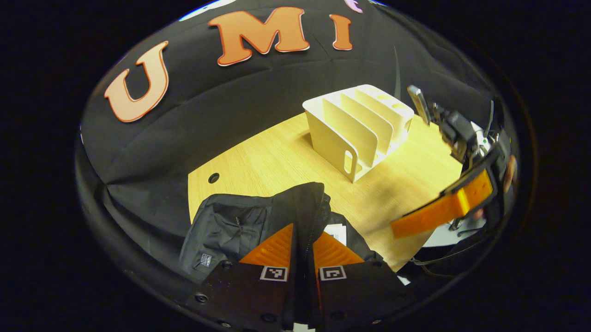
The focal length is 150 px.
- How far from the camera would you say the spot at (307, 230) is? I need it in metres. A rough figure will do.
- 0.12 metres.
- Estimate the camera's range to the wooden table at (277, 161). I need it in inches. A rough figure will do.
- 21 inches.
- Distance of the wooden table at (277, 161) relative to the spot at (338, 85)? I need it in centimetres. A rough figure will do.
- 60 centimetres.
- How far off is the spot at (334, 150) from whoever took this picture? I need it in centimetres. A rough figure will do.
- 40 centimetres.
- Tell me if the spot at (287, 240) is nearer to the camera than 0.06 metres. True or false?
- False.
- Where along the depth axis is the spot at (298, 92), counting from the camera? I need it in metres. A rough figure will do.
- 0.59 metres.
